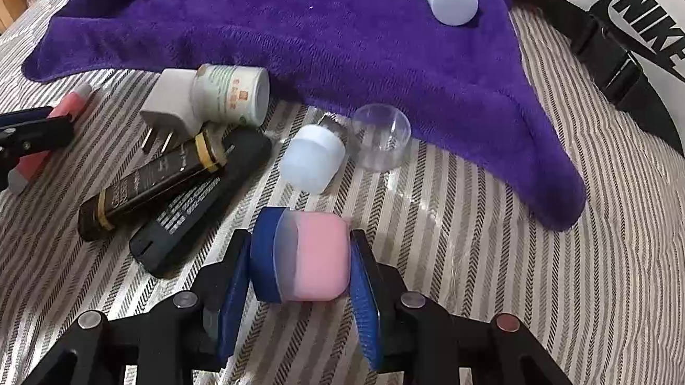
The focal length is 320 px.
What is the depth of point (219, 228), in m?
0.133
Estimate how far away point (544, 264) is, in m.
0.113
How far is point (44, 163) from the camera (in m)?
0.156
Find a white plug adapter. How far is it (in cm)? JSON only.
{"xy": [168, 108], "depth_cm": 14.1}
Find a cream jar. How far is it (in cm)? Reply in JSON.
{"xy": [235, 93], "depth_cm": 14.2}
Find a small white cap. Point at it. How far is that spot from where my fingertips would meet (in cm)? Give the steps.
Where the fingertips would meet: at (301, 245), depth ≈ 12.9 cm
Small white cap: at (311, 157), depth ≈ 13.1 cm
Ahead = object depth - fingertip depth = 13.1 - 12.9 = 0.2 cm
Right of the fingertips ≈ 0.4 cm
Down from the fingertips ≈ -3.6 cm
Distance = √(ahead² + right² + down²) = √(0.2² + 0.4² + (-3.6)²) = 3.6 cm
